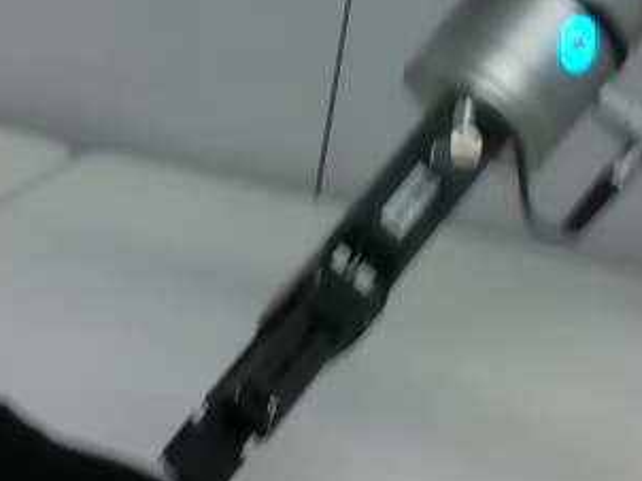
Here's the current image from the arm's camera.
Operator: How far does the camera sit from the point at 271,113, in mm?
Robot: 872mm
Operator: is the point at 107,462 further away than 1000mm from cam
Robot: no
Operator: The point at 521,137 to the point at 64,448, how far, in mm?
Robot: 209mm
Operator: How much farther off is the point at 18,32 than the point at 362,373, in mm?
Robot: 236mm
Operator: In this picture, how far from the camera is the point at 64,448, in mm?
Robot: 500mm
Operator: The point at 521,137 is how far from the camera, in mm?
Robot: 470mm
